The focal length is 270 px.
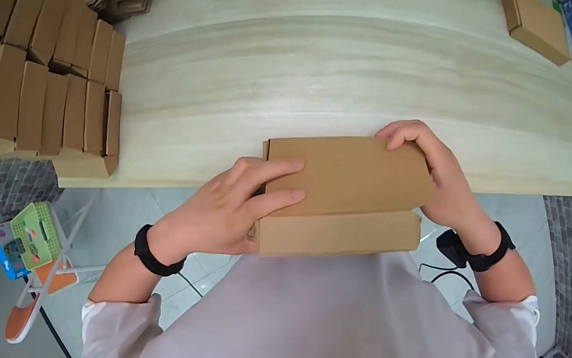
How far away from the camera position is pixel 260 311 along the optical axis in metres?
0.21

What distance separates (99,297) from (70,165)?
222 mm

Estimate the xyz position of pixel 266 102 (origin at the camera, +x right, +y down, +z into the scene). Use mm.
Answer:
(-24, -101, 347)

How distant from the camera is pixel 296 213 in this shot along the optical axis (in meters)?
0.24

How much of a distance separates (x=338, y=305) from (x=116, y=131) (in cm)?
39.3

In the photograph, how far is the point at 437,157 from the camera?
25.3 centimetres

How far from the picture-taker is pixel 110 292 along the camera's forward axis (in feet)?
0.93

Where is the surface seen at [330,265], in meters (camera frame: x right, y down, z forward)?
(0.047, 0.089, 0.271)

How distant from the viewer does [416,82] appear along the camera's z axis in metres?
0.32

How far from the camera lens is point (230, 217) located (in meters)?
0.27

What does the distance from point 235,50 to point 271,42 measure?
5.0 cm

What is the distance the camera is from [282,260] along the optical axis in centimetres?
29.6

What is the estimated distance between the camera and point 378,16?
0.31m

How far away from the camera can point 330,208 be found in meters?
0.24

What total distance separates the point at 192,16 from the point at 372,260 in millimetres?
412

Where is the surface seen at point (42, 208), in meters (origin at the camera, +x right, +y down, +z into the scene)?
(-0.958, 0.097, 0.747)

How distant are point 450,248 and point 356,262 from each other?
16.4cm

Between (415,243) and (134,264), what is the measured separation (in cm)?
32.1
